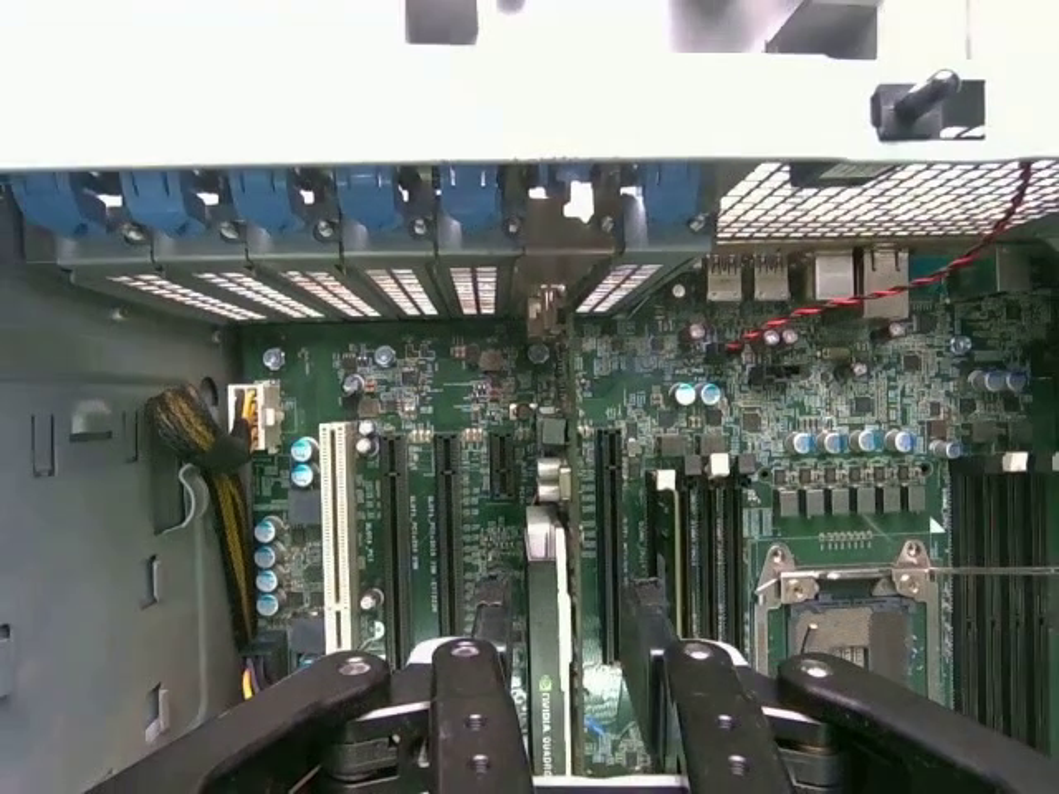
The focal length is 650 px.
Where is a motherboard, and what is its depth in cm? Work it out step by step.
Pixel: (803, 478)
Endpoints: (256, 540), (1047, 490)
Apparent span = √((1047 - 256)² + (540 - 490)²) = 793 px
Real span ≈ 30.8 cm
Distance = focal length × real span / apparent span = 650 × 30.8 / 793 = 25.2 cm
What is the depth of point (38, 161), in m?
0.10
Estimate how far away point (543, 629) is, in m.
0.18
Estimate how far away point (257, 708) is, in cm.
8.7
